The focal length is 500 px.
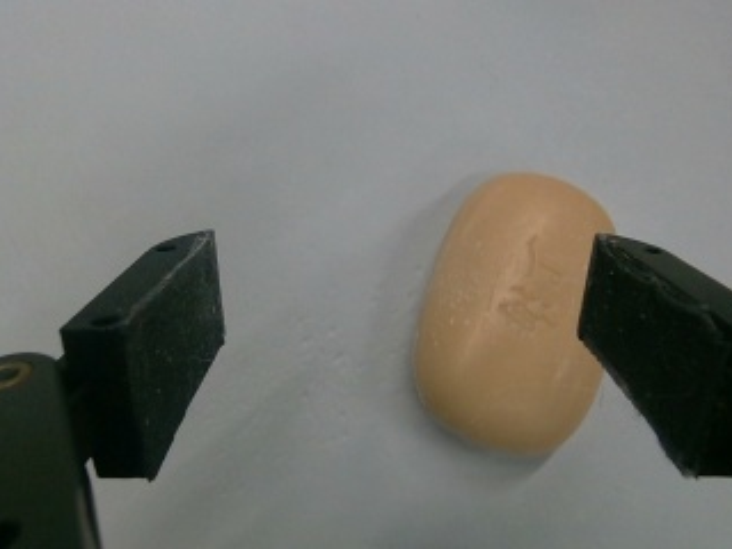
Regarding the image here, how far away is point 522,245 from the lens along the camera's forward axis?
0.151 metres

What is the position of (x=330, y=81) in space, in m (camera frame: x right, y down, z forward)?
(-0.014, -0.079, 0.203)

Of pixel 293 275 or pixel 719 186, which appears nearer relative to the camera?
pixel 293 275

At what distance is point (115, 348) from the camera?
0.070 metres

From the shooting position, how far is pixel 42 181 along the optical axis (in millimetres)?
180

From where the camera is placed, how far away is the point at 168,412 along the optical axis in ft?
0.274

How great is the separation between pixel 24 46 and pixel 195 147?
0.086m

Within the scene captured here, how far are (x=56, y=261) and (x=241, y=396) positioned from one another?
0.263ft

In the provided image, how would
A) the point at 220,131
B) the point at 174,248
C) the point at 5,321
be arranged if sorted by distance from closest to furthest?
the point at 174,248 < the point at 5,321 < the point at 220,131

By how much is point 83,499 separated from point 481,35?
223 millimetres

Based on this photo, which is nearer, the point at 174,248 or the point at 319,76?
the point at 174,248

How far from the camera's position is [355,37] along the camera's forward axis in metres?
0.211

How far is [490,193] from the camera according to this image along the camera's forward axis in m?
0.162

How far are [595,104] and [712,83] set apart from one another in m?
0.057

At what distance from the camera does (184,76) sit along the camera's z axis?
0.654ft

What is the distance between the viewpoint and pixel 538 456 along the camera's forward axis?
156mm

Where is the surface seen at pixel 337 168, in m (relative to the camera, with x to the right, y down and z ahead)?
(-0.011, -0.040, 0.189)

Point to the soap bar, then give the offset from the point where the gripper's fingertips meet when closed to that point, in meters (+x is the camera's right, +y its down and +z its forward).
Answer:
(508,314), offset (0.036, 0.016, 0.036)
